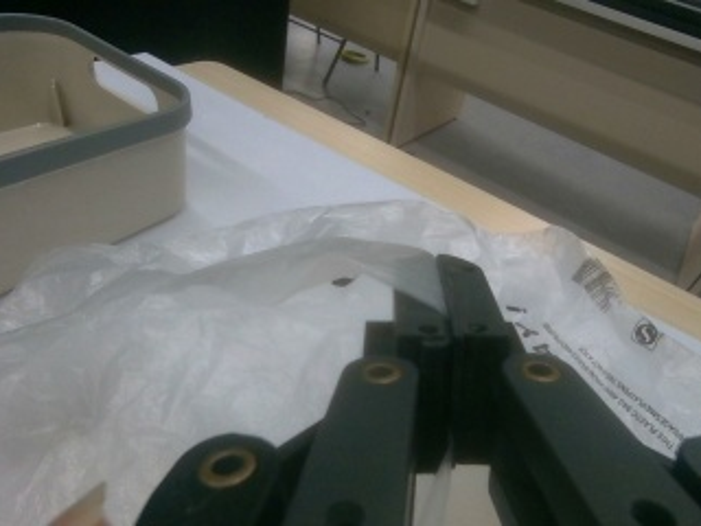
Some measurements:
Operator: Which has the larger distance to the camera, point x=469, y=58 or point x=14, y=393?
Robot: point x=469, y=58
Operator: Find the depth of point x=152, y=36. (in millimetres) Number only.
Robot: 997
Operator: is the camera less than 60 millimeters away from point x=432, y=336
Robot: No.
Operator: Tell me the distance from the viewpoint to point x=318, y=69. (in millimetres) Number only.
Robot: 2459
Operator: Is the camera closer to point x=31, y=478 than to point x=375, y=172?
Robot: Yes.
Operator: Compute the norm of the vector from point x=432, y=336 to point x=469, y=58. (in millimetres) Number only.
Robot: 1682
